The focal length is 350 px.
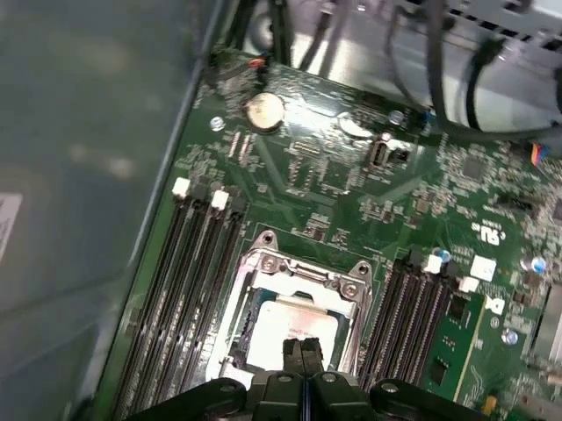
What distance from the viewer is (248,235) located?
19.4 centimetres

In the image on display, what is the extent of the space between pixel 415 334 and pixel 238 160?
5.46 inches

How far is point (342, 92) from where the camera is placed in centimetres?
19.8

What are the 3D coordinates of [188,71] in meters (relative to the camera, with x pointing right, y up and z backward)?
(-0.048, 0.075, -0.180)

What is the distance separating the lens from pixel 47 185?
0.324 feet

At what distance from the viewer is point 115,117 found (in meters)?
0.125

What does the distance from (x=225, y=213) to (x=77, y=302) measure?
0.080 metres

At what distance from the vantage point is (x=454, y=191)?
20.0 centimetres

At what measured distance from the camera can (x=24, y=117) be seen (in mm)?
83

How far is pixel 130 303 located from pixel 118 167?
8.7cm

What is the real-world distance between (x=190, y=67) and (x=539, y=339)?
246 mm

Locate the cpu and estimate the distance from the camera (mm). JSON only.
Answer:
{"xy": [284, 322], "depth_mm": 186}

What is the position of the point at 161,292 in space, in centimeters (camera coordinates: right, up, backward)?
(-6.5, -4.2, -19.0)

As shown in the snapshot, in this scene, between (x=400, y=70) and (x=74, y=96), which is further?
(x=400, y=70)

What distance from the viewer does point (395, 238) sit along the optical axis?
0.649 ft

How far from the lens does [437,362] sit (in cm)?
18.2

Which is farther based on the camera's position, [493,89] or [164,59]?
[493,89]

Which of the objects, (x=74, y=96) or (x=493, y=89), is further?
(x=493, y=89)
